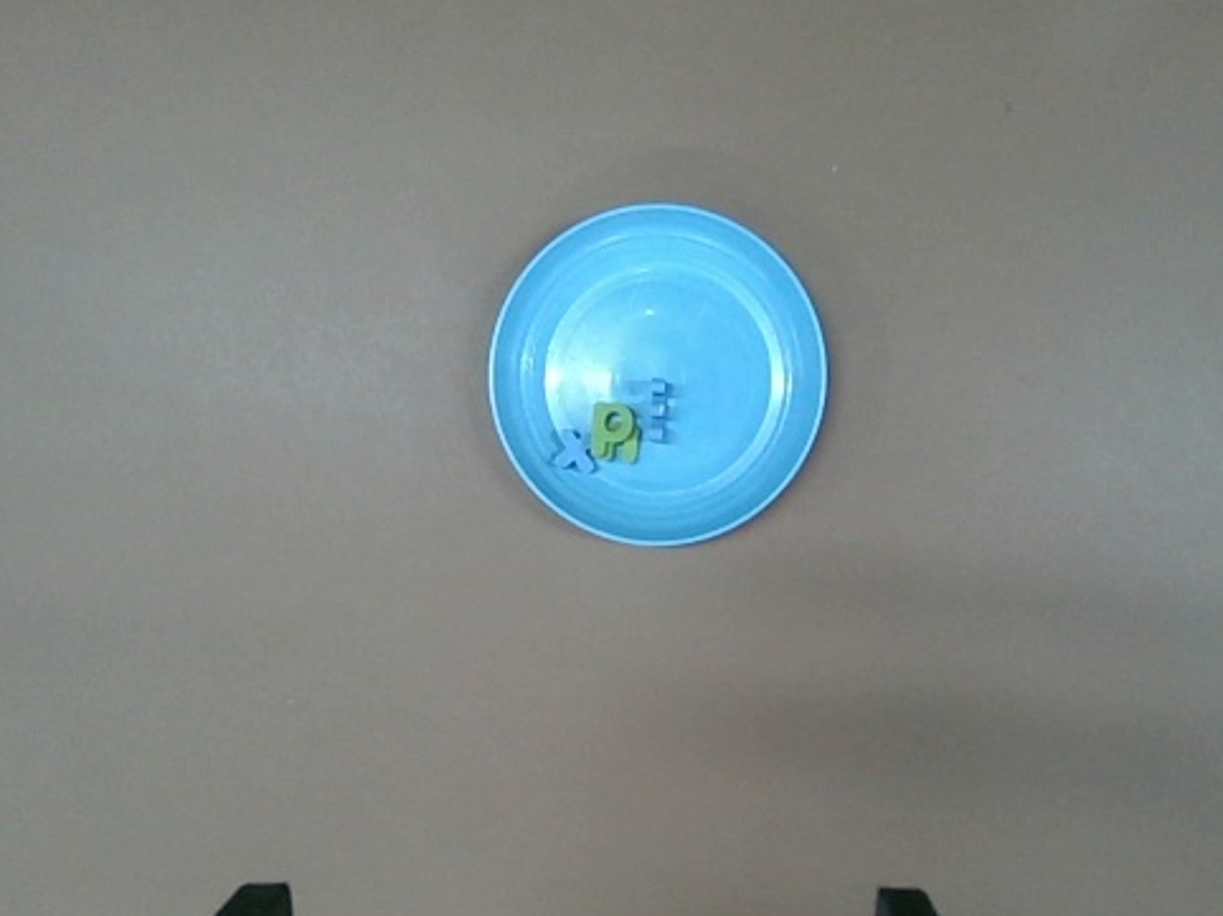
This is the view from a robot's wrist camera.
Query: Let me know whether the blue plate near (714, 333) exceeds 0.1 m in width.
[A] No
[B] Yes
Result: [B] Yes
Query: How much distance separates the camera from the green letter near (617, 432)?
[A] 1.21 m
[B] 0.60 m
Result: [B] 0.60 m
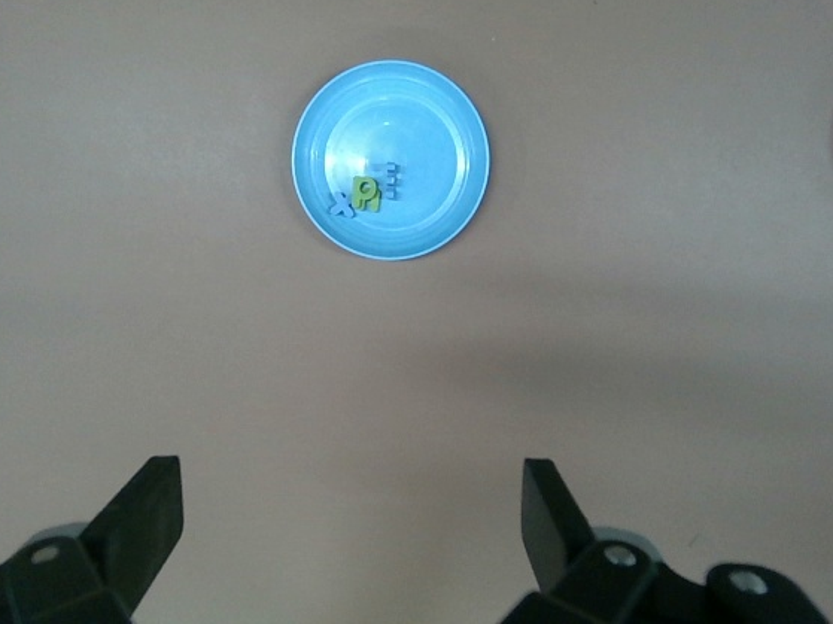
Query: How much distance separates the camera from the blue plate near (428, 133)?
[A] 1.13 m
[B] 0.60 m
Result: [B] 0.60 m
